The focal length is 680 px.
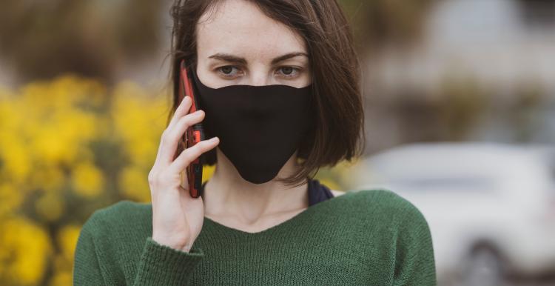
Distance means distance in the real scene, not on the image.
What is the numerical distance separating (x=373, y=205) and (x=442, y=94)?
12.6m

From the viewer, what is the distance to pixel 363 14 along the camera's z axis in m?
11.6

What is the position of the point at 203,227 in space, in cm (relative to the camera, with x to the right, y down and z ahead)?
(-21, 24, 197)

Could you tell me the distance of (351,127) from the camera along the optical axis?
205 centimetres

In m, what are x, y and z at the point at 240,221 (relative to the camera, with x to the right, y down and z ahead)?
(-0.11, 0.23, 2.03)

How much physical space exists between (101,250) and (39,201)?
1560 mm

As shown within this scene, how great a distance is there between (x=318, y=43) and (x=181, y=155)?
1.56ft

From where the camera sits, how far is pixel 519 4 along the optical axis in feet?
52.1

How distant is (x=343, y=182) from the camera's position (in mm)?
4219

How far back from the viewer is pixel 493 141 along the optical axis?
14609mm

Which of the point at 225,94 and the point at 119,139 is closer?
the point at 225,94

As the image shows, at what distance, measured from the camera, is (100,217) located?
6.60 feet

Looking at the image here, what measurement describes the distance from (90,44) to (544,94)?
9.37 metres

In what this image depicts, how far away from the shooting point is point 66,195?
335 centimetres

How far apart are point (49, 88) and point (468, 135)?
392 inches

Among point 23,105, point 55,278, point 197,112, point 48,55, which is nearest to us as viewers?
point 197,112

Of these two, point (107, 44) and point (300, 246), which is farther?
point (107, 44)

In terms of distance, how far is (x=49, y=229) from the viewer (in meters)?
3.37

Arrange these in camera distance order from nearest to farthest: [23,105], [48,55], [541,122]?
1. [23,105]
2. [48,55]
3. [541,122]

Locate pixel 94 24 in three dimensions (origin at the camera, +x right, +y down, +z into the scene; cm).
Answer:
(-264, -171, 986)

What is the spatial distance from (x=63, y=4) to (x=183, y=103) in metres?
8.65

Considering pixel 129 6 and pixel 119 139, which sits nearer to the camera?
pixel 119 139

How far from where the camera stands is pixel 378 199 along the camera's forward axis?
2.07 m
